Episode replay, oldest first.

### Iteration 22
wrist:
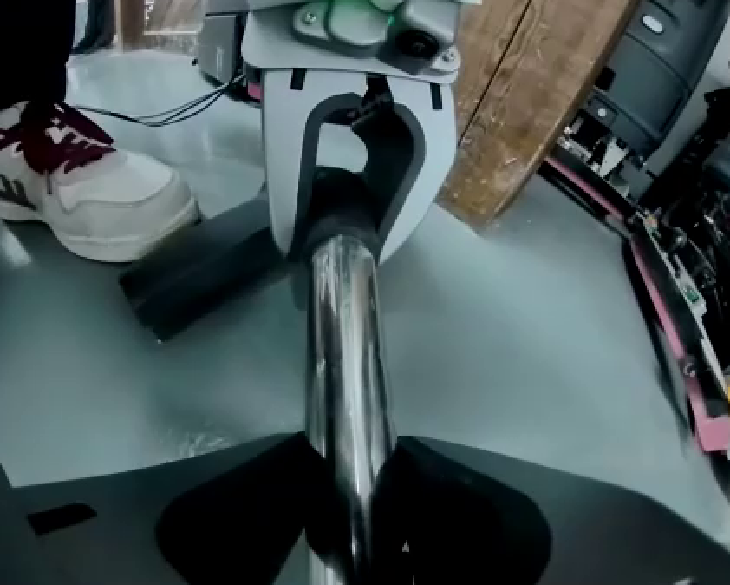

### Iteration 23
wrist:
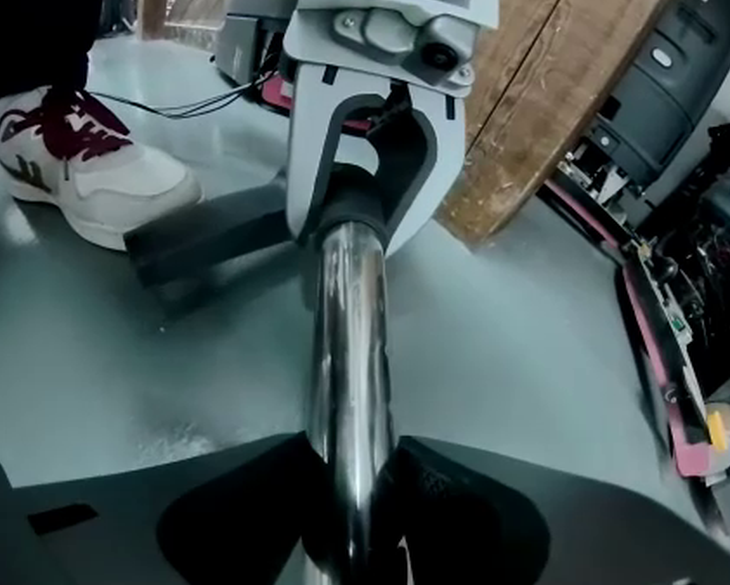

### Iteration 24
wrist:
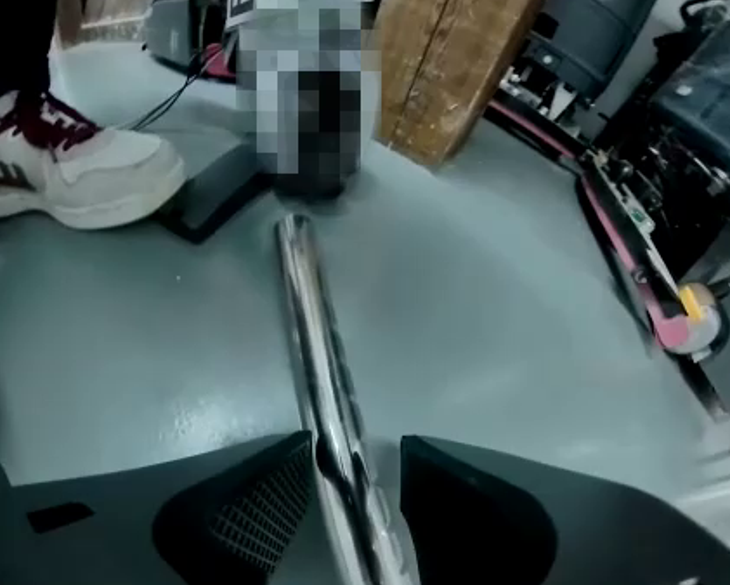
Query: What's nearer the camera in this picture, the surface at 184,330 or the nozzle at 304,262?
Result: the surface at 184,330
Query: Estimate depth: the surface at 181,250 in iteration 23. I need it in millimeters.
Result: around 126 mm
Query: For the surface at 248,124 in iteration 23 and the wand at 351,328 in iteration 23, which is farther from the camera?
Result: the surface at 248,124 in iteration 23
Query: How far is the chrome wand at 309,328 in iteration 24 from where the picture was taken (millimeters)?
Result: around 169 mm
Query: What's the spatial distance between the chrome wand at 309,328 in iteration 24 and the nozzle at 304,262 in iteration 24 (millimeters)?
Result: around 52 mm
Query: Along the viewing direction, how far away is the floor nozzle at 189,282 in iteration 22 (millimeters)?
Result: around 135 mm
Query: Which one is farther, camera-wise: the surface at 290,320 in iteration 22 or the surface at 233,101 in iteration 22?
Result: the surface at 233,101 in iteration 22
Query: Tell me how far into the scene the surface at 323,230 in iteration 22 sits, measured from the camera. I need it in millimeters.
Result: around 130 mm
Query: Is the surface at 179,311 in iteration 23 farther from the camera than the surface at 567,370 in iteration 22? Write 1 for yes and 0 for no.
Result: 0
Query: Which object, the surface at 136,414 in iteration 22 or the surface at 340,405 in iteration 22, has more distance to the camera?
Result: the surface at 136,414 in iteration 22
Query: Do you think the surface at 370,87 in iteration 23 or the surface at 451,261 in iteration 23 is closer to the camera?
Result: the surface at 370,87 in iteration 23
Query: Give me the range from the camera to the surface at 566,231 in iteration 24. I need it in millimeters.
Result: around 410 mm
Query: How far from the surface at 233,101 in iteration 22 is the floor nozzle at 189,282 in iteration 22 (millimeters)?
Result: around 466 mm
